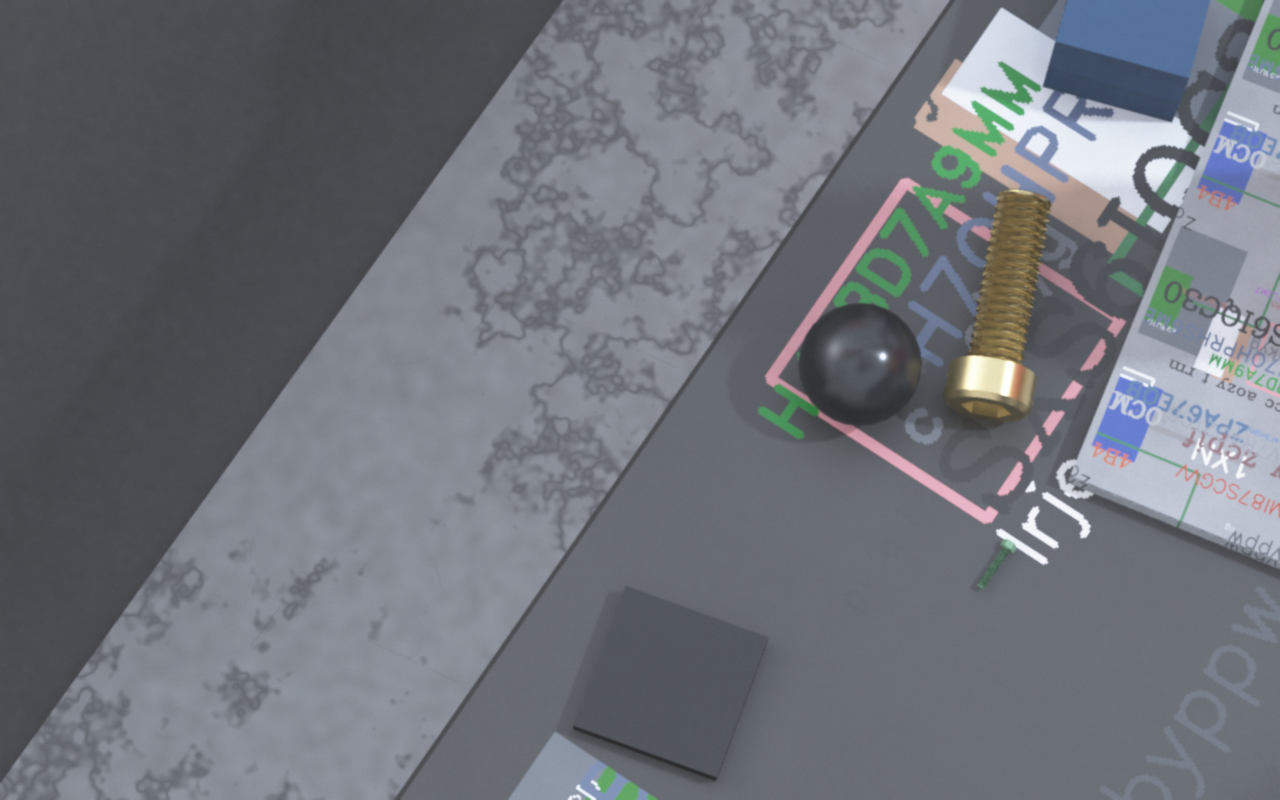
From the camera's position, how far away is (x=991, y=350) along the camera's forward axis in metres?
1.68

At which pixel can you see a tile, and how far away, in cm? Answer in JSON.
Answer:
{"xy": [670, 683], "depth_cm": 166.4}

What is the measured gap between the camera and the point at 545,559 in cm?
248.6

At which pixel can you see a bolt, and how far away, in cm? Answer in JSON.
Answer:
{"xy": [997, 562], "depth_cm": 168.2}

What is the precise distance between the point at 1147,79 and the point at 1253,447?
13.4 centimetres

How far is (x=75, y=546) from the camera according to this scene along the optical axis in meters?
2.30

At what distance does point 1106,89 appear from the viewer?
5.632 ft

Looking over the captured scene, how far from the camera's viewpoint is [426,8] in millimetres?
2298

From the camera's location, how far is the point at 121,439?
225.3 cm

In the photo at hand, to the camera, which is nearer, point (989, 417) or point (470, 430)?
point (989, 417)

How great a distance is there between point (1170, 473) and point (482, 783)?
10.31 inches

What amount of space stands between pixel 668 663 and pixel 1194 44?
283 millimetres

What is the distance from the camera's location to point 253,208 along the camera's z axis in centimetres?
222.2

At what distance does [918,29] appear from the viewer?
256.7 cm

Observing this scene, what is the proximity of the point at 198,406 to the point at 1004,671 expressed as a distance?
76.7cm

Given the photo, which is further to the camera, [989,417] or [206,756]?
[206,756]

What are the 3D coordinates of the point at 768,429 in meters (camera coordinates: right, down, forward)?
(0.045, 0.010, 1.696)

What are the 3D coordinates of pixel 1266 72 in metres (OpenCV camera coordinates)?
(0.223, -0.116, 1.725)
